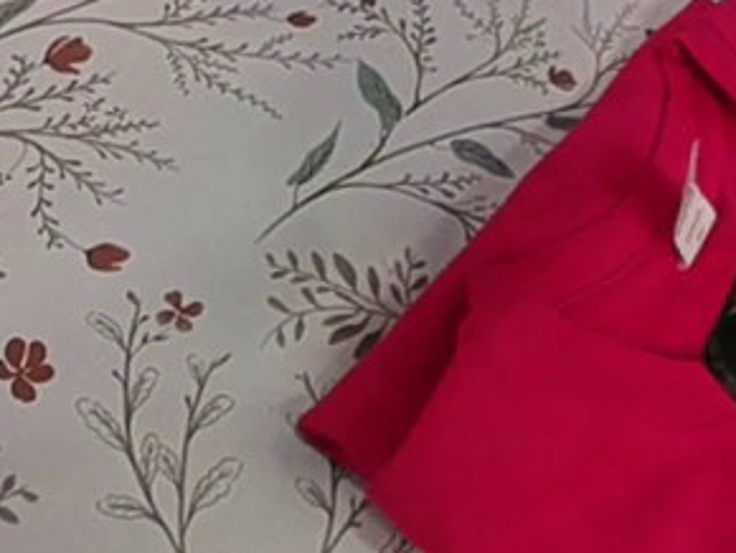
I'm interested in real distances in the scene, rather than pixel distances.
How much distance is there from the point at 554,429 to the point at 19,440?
0.460 ft

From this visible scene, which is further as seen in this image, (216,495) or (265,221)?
(265,221)

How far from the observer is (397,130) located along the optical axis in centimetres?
27.9

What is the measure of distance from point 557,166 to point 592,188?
1.4 cm

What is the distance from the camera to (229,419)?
0.737 ft

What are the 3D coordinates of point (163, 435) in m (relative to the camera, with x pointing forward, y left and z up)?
(0.219, 0.053, -0.041)

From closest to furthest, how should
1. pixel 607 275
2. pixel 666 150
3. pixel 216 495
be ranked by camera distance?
pixel 216 495 < pixel 607 275 < pixel 666 150

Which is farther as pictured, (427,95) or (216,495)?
(427,95)

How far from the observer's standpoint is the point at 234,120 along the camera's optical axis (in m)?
0.266

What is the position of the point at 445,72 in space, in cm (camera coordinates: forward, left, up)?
(29.6, -2.6, 7.1)

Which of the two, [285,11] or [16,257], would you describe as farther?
[285,11]

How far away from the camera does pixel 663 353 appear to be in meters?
0.243

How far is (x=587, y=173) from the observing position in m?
0.271

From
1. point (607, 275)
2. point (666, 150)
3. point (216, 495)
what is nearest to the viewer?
point (216, 495)

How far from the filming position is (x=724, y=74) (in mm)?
300

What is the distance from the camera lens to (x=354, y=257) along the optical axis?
0.836 feet

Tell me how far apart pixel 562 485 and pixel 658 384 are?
44 millimetres

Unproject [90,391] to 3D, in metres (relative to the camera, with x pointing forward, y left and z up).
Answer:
(0.219, 0.073, -0.030)

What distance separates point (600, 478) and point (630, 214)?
0.288 ft

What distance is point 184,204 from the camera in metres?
0.249

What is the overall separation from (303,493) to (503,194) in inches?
4.67

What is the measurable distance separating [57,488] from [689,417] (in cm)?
17.4

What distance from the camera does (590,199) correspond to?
265 millimetres
